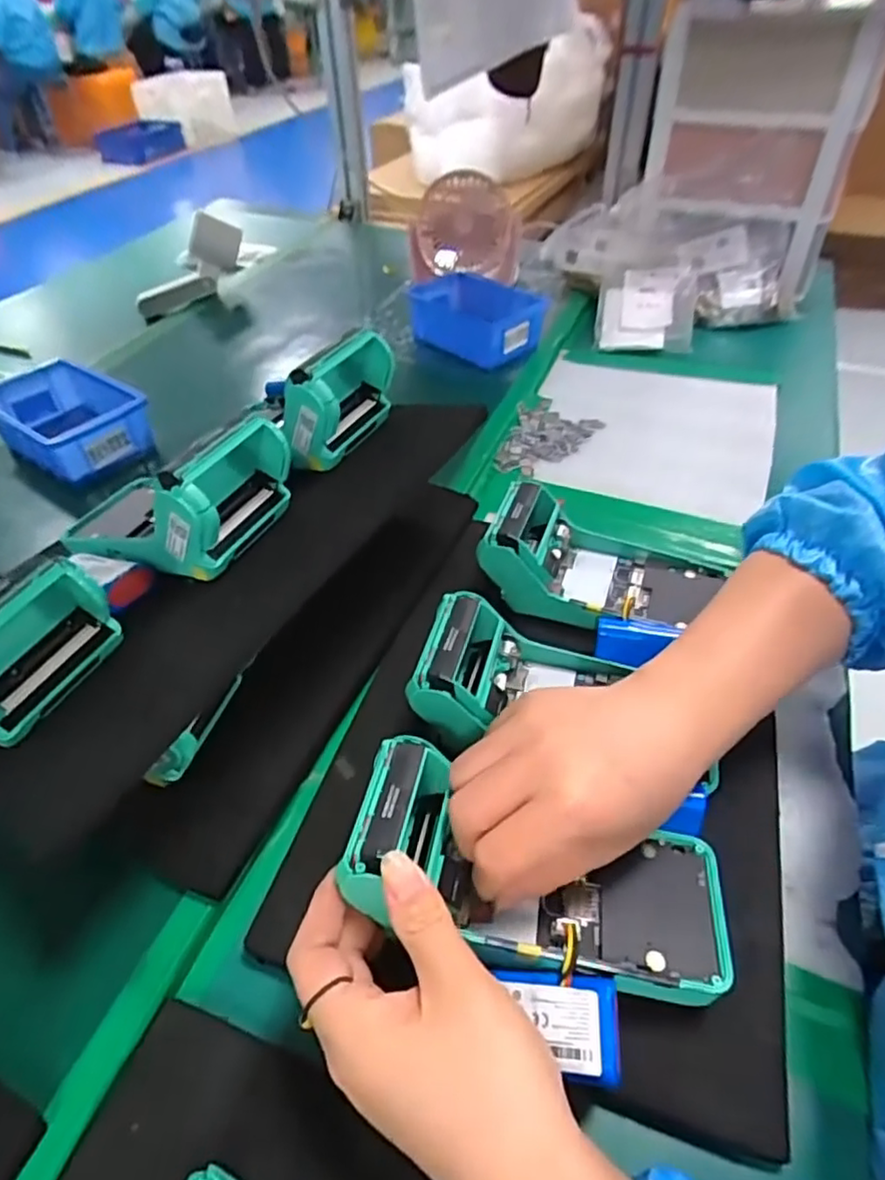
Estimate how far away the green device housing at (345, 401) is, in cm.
41.4
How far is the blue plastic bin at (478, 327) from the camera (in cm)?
75.6
